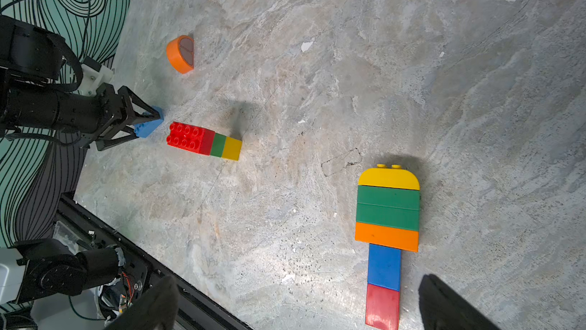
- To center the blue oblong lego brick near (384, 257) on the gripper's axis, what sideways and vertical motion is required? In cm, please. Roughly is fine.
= right by 9 / down by 12
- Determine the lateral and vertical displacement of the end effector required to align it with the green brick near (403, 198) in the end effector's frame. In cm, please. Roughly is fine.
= right by 12 / down by 7
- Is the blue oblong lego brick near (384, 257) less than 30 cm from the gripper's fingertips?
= yes
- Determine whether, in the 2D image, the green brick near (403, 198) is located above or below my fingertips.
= above
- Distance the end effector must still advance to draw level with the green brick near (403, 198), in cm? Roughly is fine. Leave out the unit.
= 15
